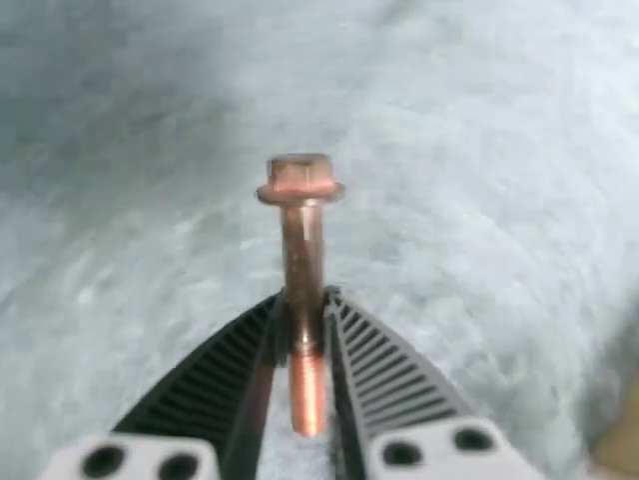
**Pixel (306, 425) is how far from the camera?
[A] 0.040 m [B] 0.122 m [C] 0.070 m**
B

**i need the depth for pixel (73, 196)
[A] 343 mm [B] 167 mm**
B

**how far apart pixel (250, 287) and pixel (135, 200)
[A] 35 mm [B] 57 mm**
B

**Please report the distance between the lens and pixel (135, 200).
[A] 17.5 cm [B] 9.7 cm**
A

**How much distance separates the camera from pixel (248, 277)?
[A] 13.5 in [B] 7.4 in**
B

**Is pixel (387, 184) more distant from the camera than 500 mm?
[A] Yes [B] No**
B

